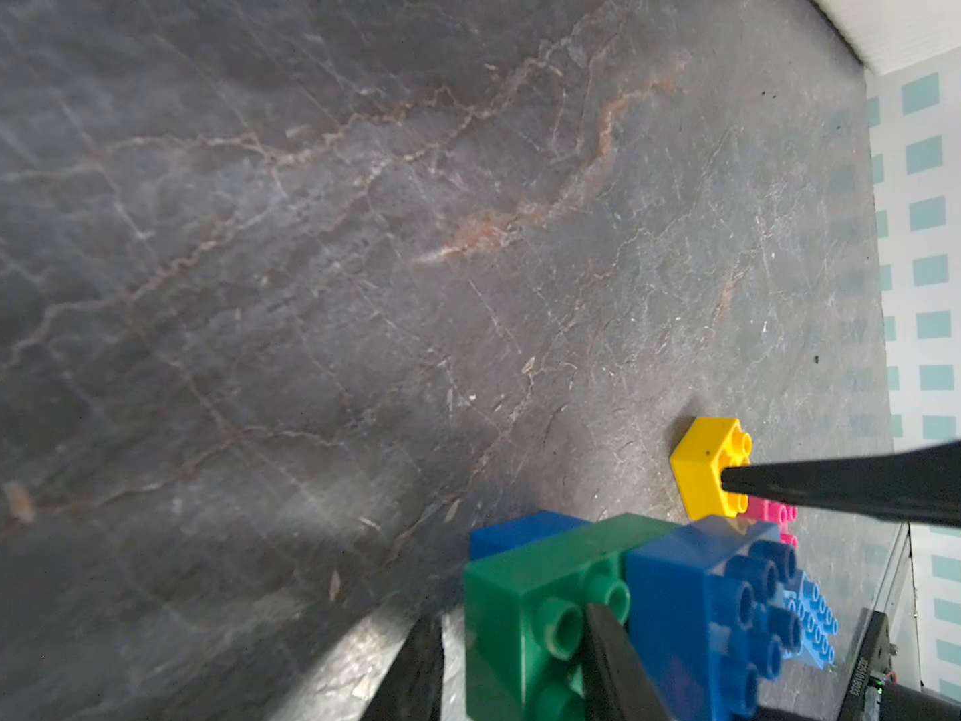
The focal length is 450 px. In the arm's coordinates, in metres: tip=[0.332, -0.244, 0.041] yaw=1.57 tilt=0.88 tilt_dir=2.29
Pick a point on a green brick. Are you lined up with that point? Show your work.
Green brick: pixel (524, 660)
Going straight down, the gripper lands at: (505, 643)
Offset right in the picture ≈ -0.004 m
Offset up in the picture ≈ 0.001 m
Picture right, in the arm's axes = (cos(yaw), sin(yaw)) = (cos(1.57), sin(1.57)) = (0.001, 1.000)
Picture up, in the arm's axes = (-sin(yaw), cos(yaw)) = (-1.000, 0.001)
Move = offset right × picture right + offset up × picture up = -0.004 × (0.001, 1.000) + 0.001 × (-1.000, 0.001) = (-0.001, -0.004) m
Goal = tip + move = (0.332, -0.244) + (-0.001, -0.004) = (0.331, -0.248) m
Distance to move = √((-0.001)² + (-0.004)²) = 0.004 m
Lined up (within 0.02 m)? 0.004 < 0.02, so yes
